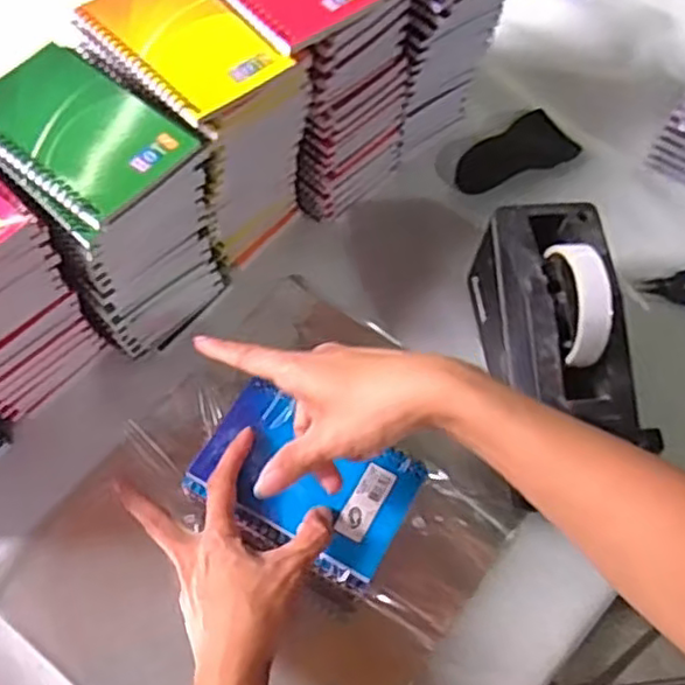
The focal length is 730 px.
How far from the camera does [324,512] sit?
0.43 metres

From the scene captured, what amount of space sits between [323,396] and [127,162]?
0.17 meters

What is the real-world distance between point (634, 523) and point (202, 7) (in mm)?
394

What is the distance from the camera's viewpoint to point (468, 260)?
595 mm

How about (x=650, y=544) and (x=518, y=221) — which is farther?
(x=518, y=221)

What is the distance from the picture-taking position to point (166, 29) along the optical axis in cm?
46.4

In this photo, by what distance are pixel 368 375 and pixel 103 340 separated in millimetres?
250

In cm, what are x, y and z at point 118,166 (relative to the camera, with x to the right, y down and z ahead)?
(-12.7, -9.9, 41.4)

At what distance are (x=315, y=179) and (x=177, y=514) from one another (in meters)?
0.28

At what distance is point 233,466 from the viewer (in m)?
0.44

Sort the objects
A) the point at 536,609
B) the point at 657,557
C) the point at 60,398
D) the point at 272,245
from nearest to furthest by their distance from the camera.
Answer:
1. the point at 657,557
2. the point at 536,609
3. the point at 60,398
4. the point at 272,245

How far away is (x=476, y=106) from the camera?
27.29 inches

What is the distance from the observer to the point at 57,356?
0.51 meters

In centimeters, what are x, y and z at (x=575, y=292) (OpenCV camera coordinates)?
(14.5, -3.1, 47.0)

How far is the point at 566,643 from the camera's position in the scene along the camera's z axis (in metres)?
0.46

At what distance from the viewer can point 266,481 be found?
398 mm

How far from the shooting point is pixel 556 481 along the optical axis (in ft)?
1.13

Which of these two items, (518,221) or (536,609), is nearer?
(536,609)

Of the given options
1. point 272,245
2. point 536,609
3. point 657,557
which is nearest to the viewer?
point 657,557

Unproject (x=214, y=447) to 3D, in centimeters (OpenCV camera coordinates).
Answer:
(-8.2, 6.7, 46.0)

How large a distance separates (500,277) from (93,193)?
27.7 centimetres

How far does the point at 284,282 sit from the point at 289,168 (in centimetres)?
9.0

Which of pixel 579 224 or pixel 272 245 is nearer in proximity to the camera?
pixel 579 224
